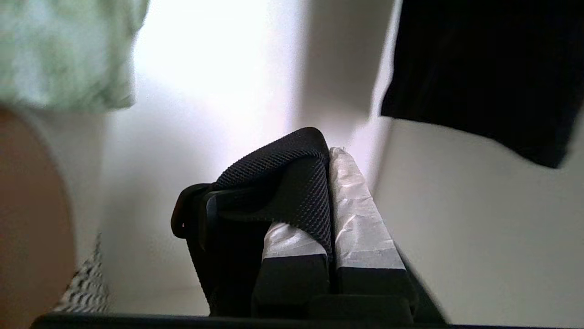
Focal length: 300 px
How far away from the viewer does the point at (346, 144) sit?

Its depth is about 63.2 cm.

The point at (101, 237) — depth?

Maybe 47.9 cm.

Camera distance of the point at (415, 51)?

Looks like 42.6 cm.

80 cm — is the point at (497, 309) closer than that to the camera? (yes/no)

Yes.

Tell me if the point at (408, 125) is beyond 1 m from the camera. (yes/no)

No.

